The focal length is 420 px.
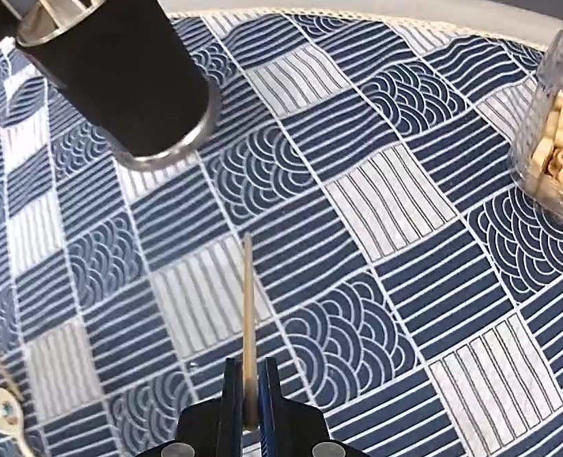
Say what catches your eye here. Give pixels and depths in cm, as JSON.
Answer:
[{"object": "spoon", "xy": [13, 421], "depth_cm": 28.3}, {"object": "black utensil cup", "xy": [119, 67], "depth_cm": 26.5}]

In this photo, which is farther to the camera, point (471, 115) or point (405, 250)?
point (471, 115)

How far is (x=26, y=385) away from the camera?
11.82 inches

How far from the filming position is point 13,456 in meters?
0.274

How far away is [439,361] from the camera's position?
241 mm

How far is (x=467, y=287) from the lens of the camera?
25.5cm

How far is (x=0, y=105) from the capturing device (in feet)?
1.623

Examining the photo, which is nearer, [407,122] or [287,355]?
[287,355]

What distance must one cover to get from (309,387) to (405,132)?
0.202m

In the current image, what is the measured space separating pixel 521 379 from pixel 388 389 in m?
0.090

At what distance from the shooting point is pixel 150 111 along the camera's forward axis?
0.311m

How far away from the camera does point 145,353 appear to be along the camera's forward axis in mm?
289

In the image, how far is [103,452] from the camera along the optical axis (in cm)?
26.2

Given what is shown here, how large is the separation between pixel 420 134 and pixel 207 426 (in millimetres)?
284

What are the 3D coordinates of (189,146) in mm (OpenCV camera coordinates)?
(-78, -72, 353)

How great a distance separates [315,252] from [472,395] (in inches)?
5.67

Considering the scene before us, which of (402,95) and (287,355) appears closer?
(287,355)

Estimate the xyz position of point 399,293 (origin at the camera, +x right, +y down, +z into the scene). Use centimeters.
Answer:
(7.7, 4.1, 26.6)
